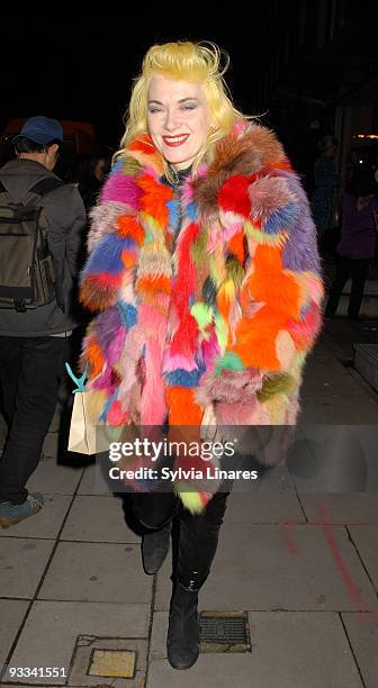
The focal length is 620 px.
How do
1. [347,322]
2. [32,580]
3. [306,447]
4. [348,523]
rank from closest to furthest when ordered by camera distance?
1. [32,580]
2. [348,523]
3. [306,447]
4. [347,322]

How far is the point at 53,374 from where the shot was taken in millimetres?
3125

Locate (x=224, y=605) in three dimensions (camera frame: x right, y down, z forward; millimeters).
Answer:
(150, 1107, 2611)

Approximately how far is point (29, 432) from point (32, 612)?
91cm

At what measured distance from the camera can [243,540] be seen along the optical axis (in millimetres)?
3105

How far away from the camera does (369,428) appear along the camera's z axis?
4645mm

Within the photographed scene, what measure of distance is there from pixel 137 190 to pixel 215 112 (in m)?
0.40

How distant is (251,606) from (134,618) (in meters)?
0.49

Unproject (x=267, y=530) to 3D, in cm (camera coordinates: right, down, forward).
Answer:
(41, 97, 320)

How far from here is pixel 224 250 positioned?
2.09m

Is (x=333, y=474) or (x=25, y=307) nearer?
(x=25, y=307)

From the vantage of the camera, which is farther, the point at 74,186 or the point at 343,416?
the point at 343,416

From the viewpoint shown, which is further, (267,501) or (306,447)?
(306,447)

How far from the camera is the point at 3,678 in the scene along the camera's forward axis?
2182 mm

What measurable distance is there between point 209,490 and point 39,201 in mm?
1610

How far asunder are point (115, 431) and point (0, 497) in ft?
3.92

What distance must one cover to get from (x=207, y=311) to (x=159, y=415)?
0.42m

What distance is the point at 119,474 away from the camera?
246cm

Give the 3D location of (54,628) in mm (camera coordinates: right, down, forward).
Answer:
(-529, 1122, 2428)

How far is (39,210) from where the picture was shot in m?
2.91

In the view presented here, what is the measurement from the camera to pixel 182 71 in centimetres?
219

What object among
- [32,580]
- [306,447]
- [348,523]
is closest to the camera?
[32,580]

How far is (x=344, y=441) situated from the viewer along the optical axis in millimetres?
4414
